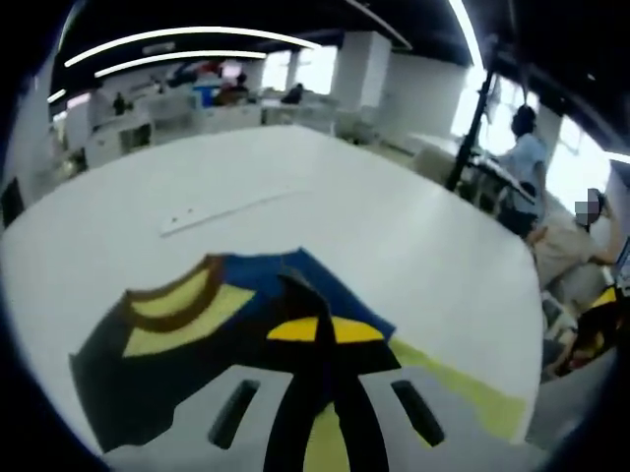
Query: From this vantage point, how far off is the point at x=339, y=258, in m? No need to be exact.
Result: around 0.28 m
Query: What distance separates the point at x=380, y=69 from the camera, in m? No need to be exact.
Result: around 3.24 m
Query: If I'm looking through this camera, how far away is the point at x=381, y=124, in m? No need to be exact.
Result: around 4.48 m
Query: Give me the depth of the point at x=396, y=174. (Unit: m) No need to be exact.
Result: around 0.60 m
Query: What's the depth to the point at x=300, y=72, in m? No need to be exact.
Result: around 4.70 m
